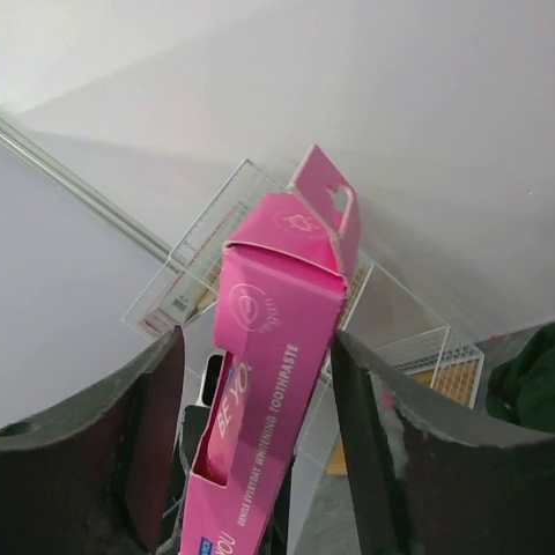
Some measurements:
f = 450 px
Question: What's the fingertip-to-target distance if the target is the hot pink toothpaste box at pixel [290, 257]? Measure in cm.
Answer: Around 4.7 cm, I'd say.

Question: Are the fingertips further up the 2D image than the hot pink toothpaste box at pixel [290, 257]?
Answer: No.

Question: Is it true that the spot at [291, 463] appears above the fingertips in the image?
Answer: No.

